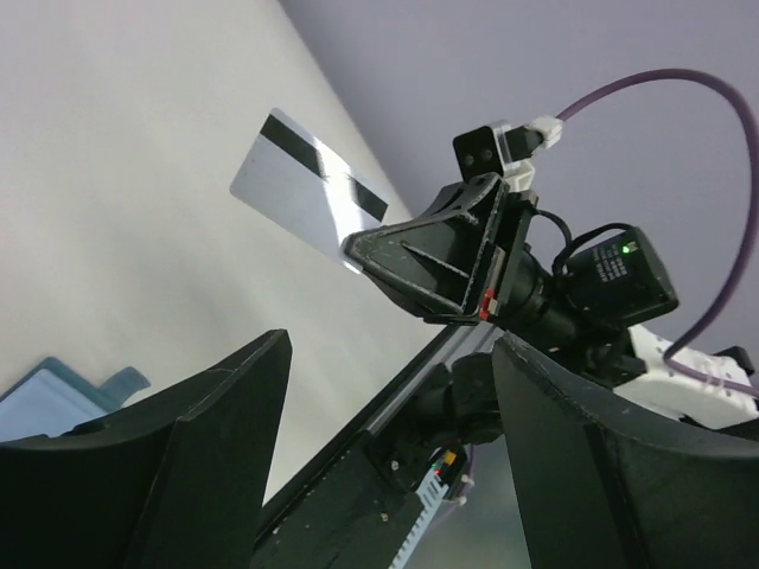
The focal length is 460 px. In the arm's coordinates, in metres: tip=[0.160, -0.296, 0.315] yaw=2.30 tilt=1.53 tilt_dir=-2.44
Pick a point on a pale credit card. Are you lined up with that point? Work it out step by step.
Pale credit card: at (291, 178)
Where the gripper would land if lowered vertically: (105, 498)
Offset right in the picture: about -0.021 m (measured in the arm's xy plane; from this camera angle, the point appears right of the landing spot)
Offset up in the picture: about 0.110 m
Picture right, in the arm's axes = (cos(yaw), sin(yaw)) = (cos(2.30), sin(2.30)) = (-0.666, 0.746)
Picture up, in the arm's axes = (-sin(yaw), cos(yaw)) = (-0.746, -0.666)
Move = offset right * picture right + offset up * picture up = -0.021 * (-0.666, 0.746) + 0.110 * (-0.746, -0.666) = (-0.068, -0.089) m
New position = tip + move = (0.160, -0.296) + (-0.068, -0.089) = (0.092, -0.385) m
Distance to move = sqrt((-0.068)^2 + (-0.089)^2) = 0.112 m
Lined up (within 0.02 m)? 0.112 >= 0.02, so no
